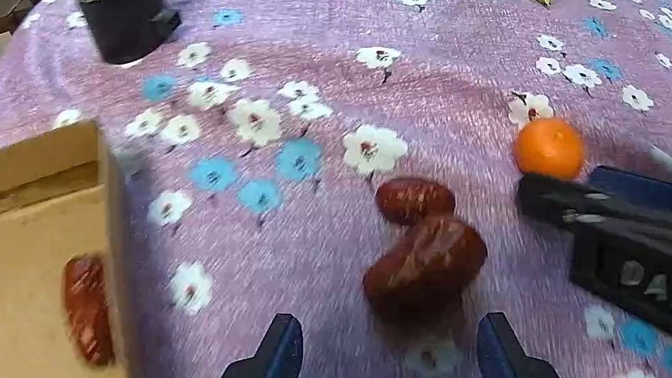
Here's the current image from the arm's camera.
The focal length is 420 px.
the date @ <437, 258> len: 4.6 centimetres.
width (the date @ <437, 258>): 3.2 centimetres.
